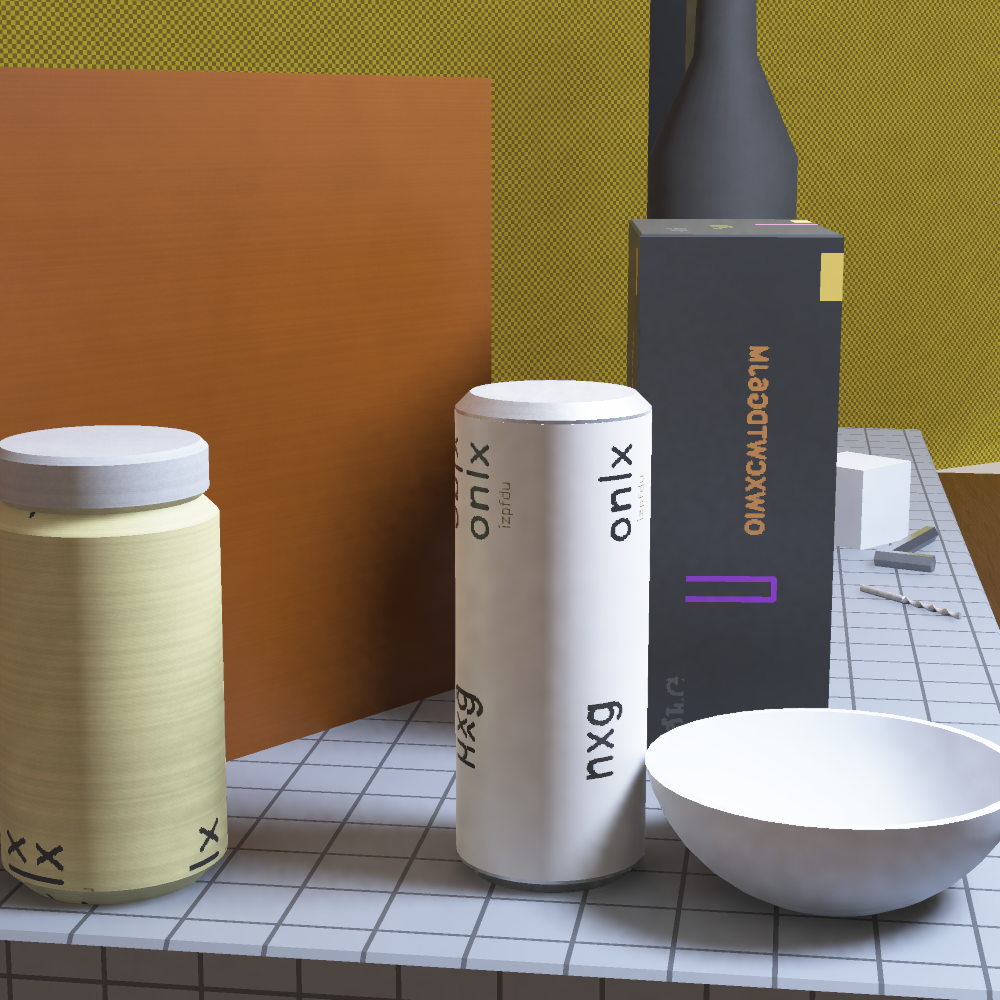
Between the spot at column 524, row 401 and the hex key @ column 907, row 554, which is further from where the shot was taken? the hex key @ column 907, row 554
From the viewpoint of this shot, is the cube @ column 871, row 500 under 40 centimeters away? (yes/no) no
What depth would a depth sensor at the camera report for the spot at column 913, row 74, in centimeters? approx. 487.8 centimeters
Work out how far the bowl @ column 830, row 788 is from the hex key @ column 907, row 554. [centimeters] approx. 35.9 centimeters
what depth is the bowl @ column 830, row 788 at
[centimeters] approx. 58.0 centimeters
whats closer to the camera the spot at column 47, row 31 or the spot at column 501, row 971 the spot at column 501, row 971
